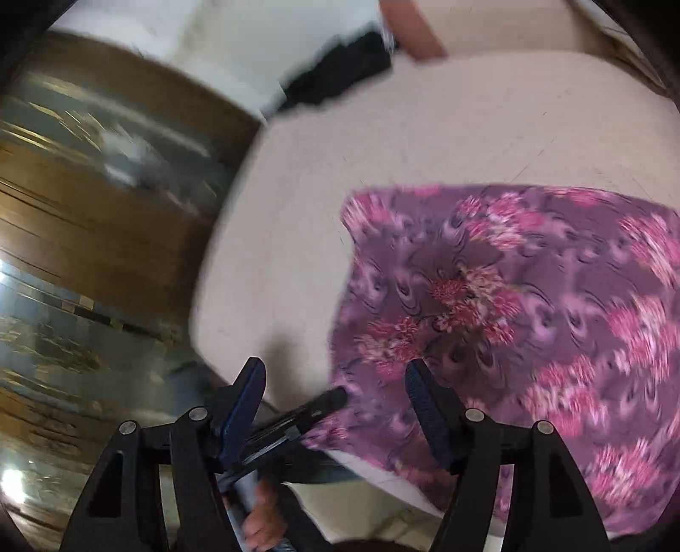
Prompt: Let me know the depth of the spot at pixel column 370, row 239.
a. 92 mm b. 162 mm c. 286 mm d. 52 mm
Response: c. 286 mm

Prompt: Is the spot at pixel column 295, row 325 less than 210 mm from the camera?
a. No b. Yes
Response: a. No

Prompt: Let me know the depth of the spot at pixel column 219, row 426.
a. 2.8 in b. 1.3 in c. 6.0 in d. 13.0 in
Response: a. 2.8 in

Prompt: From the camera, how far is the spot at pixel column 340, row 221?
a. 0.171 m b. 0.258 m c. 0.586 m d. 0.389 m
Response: d. 0.389 m

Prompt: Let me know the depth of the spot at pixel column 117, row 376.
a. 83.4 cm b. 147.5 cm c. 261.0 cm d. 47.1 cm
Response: a. 83.4 cm

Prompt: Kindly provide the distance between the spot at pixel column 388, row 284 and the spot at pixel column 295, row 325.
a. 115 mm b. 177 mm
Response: b. 177 mm

